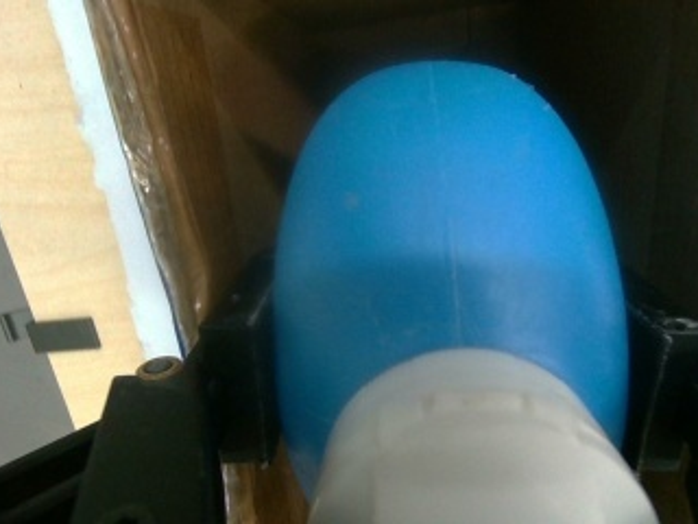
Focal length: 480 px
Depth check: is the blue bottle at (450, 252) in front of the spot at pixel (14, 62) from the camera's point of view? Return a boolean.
True
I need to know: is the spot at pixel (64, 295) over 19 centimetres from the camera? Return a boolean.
True
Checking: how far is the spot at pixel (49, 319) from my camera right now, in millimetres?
308 millimetres.
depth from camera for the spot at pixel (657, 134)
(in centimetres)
9.6 centimetres.
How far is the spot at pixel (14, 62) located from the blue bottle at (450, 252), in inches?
11.2 inches.
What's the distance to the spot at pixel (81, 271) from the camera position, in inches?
11.6 inches.
